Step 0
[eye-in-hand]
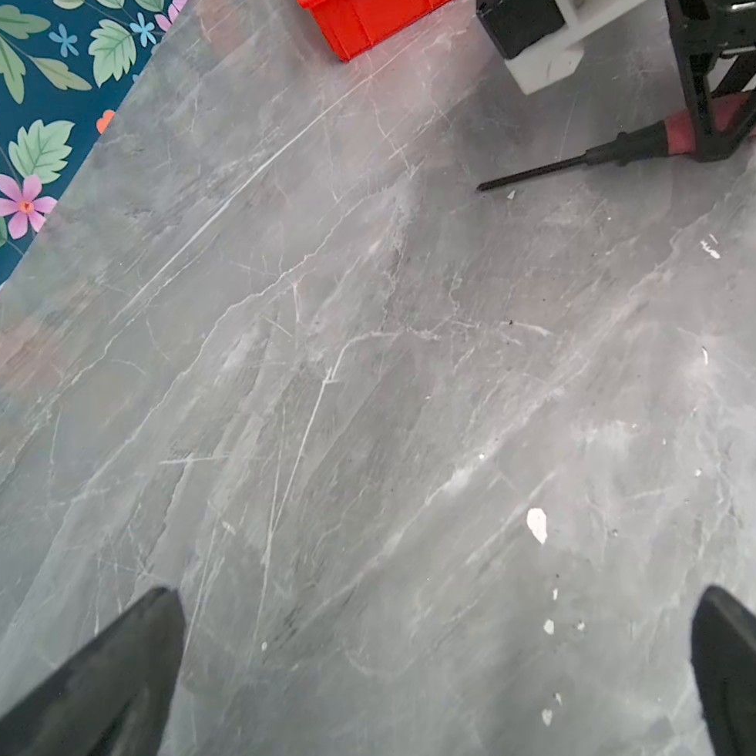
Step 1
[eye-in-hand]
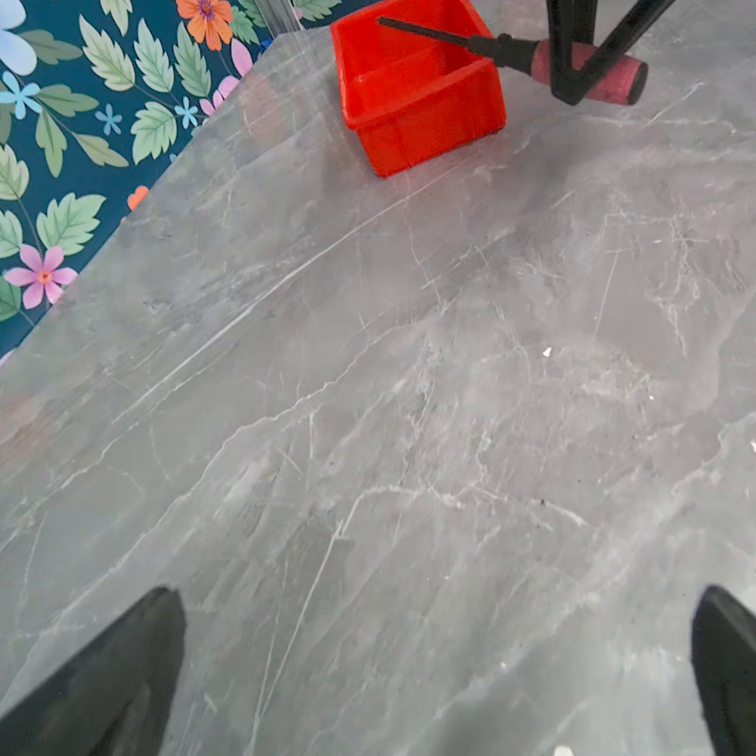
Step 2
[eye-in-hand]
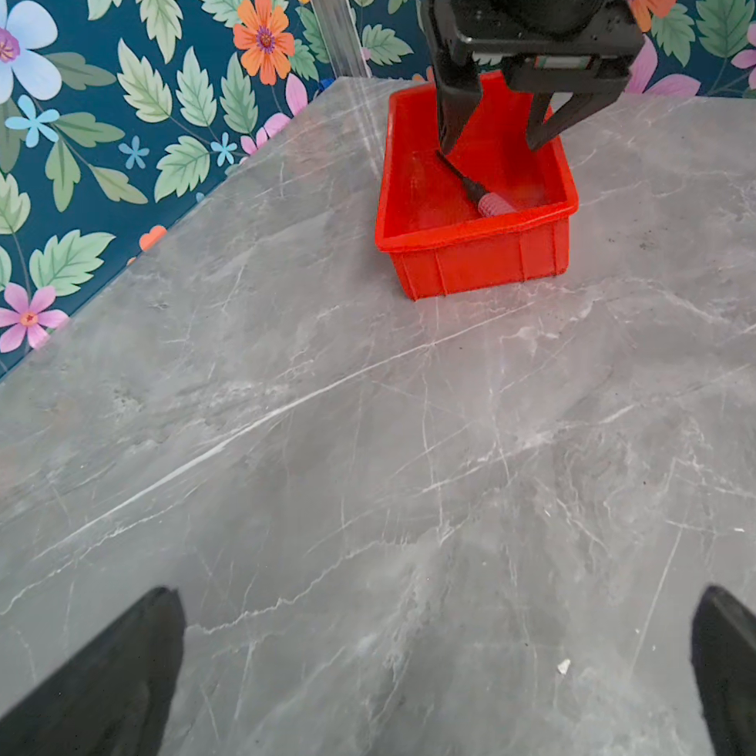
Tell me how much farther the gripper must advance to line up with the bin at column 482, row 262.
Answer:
26.7 cm from the fingertips.
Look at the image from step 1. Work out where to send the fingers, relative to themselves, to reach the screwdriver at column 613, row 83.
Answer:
Looks like 8.1 cm right, 6.8 cm up and 21.8 cm forward.
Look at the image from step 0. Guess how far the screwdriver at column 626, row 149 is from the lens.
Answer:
About 28.4 cm from the camera.
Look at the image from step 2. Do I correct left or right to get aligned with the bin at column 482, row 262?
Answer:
Right!
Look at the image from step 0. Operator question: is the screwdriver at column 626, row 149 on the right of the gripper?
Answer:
yes
